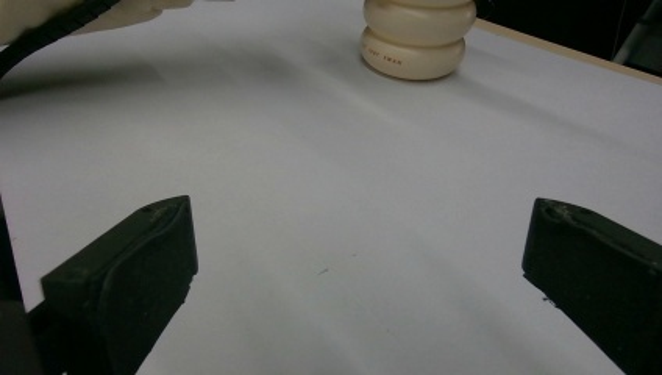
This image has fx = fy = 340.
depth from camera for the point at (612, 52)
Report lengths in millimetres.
It's roughly 1502 millimetres from the lens.

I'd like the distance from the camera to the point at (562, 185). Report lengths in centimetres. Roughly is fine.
Close to 22 centimetres.

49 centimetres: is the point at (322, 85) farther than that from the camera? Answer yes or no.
no

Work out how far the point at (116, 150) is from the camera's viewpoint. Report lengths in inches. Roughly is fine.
The camera is 9 inches from the point at (116, 150).

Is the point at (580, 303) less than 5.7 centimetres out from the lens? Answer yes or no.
no

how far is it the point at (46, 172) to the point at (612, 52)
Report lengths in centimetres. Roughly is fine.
About 202 centimetres apart.

